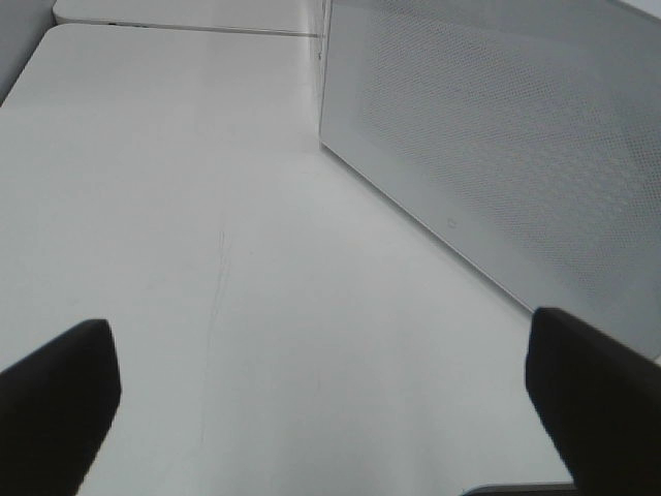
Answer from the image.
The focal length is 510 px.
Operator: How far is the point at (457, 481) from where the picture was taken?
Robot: 13.2 inches
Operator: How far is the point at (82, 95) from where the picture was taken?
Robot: 23.2 inches
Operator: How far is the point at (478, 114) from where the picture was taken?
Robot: 14.6 inches
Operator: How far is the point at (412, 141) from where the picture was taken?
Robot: 17.3 inches
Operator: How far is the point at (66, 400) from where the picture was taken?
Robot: 3.9 inches
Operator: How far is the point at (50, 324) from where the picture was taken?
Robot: 15.5 inches
